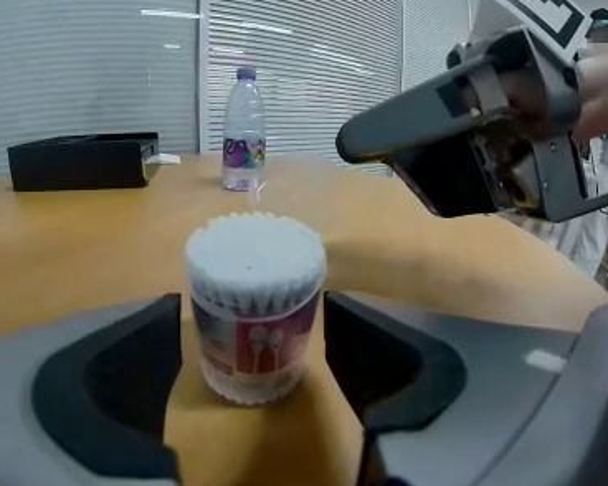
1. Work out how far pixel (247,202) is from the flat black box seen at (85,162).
28.1 cm
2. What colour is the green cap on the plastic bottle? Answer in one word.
Purple
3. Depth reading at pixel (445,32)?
125.7 cm
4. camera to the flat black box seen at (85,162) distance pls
29.0 cm
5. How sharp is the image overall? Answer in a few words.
Somewhat soft and blurry
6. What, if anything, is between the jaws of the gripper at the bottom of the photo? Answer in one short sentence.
A round tub of cotton swabs with a white lid is between the jaws.
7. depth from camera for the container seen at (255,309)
8.0 cm
